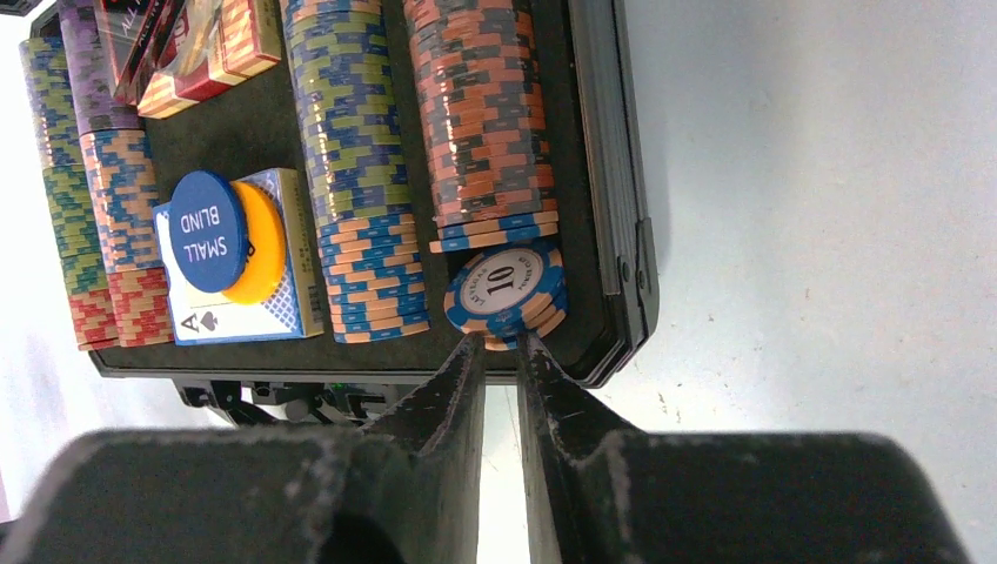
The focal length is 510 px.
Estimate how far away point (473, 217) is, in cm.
14.2
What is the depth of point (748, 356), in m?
0.17
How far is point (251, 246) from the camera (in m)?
0.19
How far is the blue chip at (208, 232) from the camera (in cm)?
20.6
